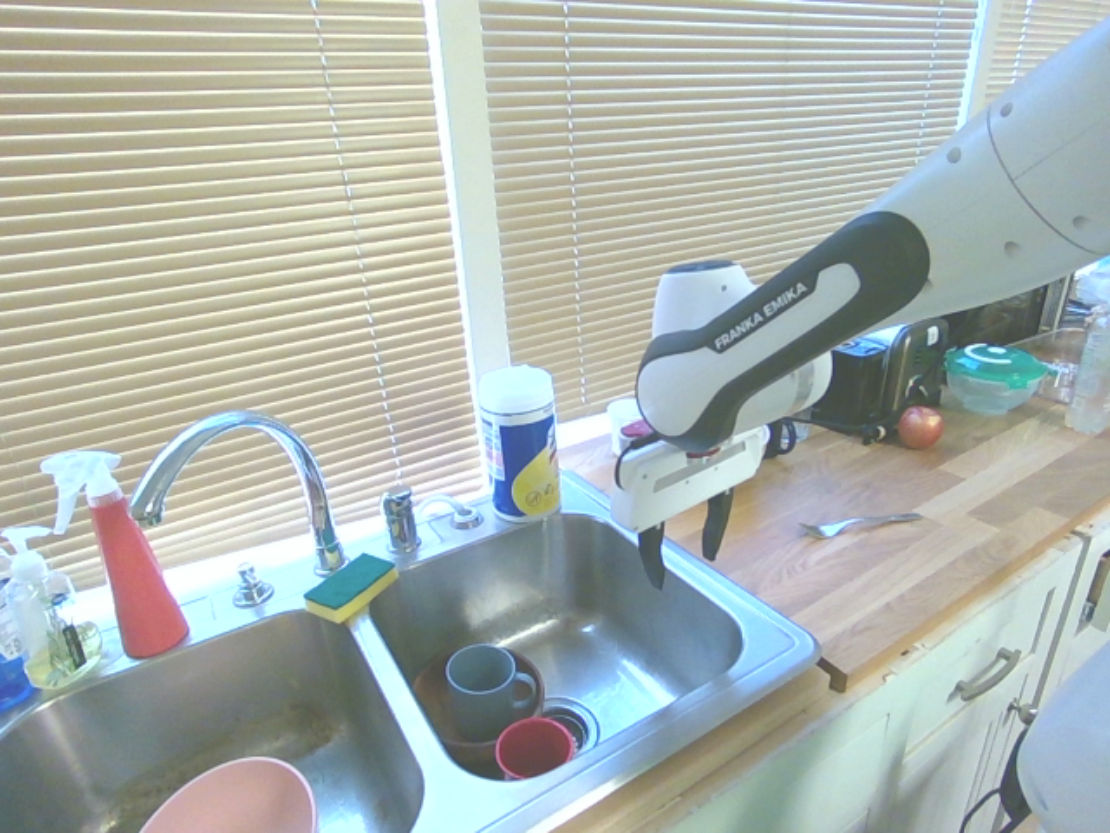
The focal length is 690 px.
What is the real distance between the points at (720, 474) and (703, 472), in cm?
2.9
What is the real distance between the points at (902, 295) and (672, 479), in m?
0.337
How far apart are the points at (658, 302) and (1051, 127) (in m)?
0.344
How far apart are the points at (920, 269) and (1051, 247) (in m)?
0.065
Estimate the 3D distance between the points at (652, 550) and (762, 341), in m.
0.328
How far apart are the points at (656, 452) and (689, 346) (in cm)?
18.6
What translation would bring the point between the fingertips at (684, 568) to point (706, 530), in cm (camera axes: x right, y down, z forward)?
2.9, -4.2, 1.1
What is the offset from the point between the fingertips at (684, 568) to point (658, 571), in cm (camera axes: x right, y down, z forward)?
-3.7, -0.6, -4.4
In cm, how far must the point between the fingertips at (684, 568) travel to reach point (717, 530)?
5.8
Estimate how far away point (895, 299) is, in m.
0.413
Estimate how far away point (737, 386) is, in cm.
50.0
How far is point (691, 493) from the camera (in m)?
0.727
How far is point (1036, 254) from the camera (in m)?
0.384
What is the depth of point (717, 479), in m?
0.745
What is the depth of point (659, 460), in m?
0.683
